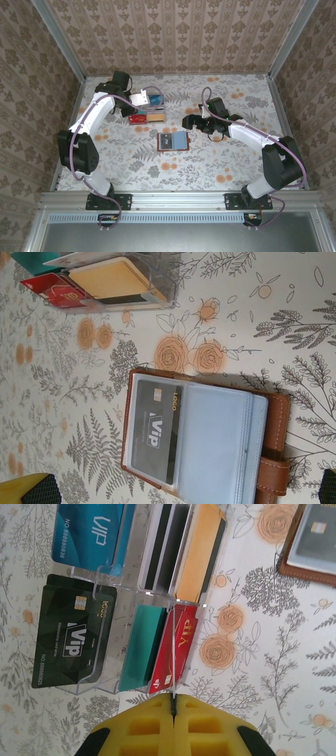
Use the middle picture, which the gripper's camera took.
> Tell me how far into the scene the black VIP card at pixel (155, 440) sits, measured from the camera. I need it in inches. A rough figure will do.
10
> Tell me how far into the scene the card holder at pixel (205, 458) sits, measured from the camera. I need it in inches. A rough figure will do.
8
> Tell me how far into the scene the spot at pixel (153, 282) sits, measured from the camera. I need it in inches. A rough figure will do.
9
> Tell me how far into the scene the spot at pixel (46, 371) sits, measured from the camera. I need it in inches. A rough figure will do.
16
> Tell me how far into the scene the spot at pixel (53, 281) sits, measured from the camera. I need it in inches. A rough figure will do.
11
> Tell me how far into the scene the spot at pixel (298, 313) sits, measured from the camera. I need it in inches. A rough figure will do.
7
